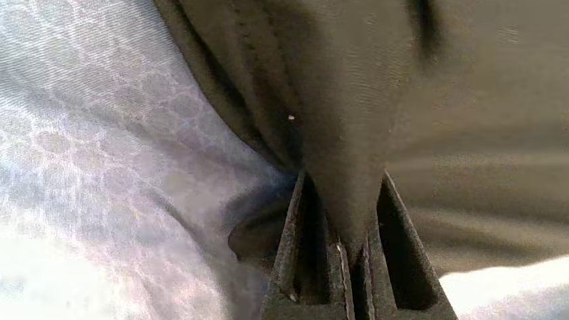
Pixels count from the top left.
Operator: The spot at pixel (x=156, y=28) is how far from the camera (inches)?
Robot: about 4.3 in
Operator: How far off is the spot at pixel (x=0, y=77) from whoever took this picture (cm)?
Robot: about 10.0 cm
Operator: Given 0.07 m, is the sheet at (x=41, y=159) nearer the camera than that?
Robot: no
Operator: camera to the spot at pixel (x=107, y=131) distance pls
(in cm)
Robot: about 11.6 cm
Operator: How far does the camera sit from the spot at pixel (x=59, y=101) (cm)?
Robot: about 10.8 cm
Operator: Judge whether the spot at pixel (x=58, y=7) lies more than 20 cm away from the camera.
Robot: no
